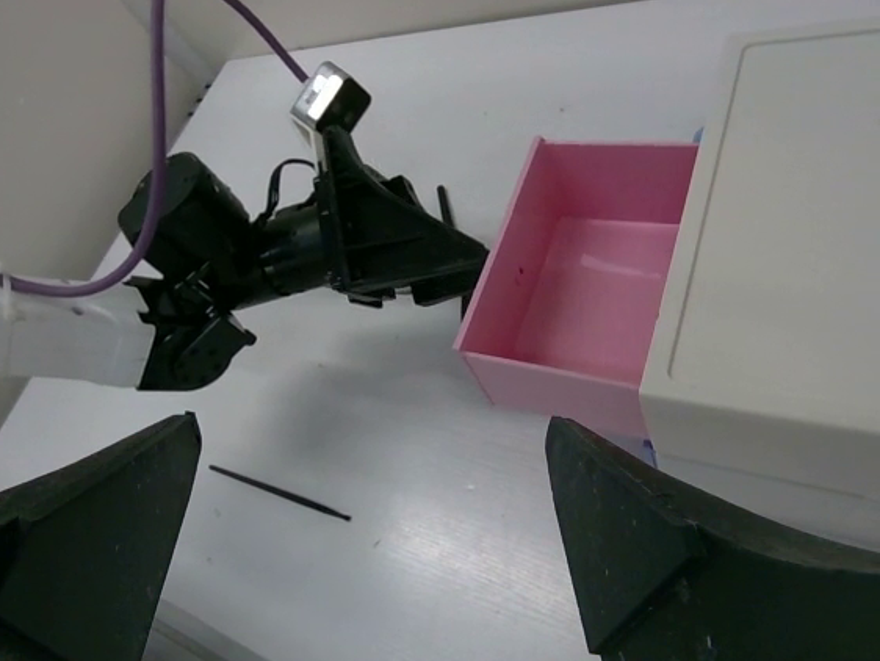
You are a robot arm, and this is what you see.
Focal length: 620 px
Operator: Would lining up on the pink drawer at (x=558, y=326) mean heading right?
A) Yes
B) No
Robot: A
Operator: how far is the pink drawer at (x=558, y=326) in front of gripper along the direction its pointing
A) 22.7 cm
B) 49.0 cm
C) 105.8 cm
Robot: A
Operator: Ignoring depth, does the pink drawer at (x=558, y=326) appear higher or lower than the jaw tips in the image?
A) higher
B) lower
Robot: A
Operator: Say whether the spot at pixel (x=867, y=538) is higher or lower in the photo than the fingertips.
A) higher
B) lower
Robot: B
